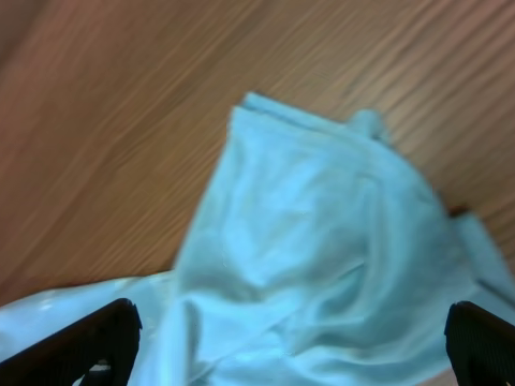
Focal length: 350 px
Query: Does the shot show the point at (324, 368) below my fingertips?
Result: yes
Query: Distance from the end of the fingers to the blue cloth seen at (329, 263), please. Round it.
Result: about 15 cm
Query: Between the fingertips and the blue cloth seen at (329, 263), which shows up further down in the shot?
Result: the fingertips
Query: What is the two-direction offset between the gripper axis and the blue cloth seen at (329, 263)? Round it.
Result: 3 cm to the right, 8 cm down
